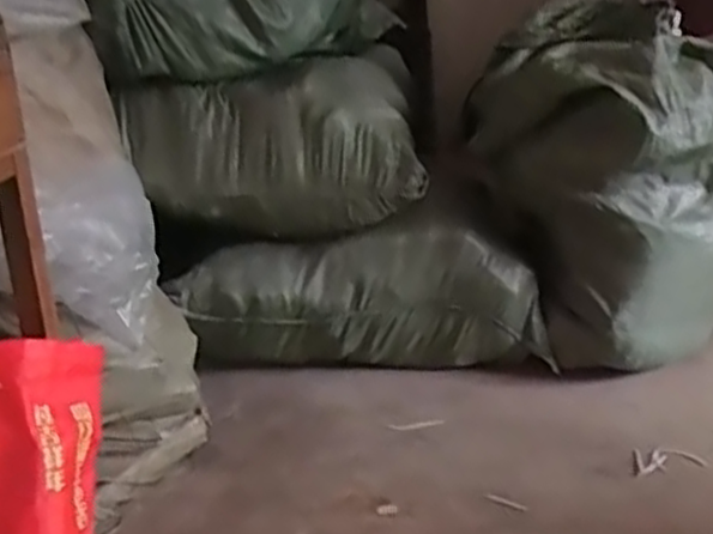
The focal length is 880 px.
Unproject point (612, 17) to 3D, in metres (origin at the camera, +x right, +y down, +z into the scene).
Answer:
(0.543, -0.529, 1.880)

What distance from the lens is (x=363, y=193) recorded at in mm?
1727

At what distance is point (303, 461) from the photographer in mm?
1568

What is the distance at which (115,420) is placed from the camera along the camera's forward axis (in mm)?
1430

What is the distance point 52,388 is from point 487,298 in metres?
0.883

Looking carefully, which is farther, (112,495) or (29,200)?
(112,495)

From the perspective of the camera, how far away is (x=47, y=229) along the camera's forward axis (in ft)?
4.307

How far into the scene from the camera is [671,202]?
65.82 inches

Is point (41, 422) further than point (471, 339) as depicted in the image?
No

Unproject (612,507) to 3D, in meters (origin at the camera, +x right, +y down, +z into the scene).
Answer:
(0.410, 0.384, 1.420)

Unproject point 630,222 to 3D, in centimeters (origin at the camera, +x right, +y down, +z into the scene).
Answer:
(51.2, -8.4, 166.0)

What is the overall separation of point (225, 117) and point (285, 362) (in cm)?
52.9

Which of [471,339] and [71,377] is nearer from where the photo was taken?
[71,377]

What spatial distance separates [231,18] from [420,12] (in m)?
1.067

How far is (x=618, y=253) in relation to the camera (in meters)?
1.681

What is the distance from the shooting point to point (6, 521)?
1.193 meters

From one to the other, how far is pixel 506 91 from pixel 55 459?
1.116 m

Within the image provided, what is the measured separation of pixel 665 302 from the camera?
1.723m

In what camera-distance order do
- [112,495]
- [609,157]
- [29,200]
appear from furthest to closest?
1. [609,157]
2. [112,495]
3. [29,200]

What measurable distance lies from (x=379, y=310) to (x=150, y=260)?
1.689 ft

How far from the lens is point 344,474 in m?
1.515

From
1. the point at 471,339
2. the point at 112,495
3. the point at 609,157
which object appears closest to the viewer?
the point at 112,495

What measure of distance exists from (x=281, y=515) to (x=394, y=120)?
0.793 metres
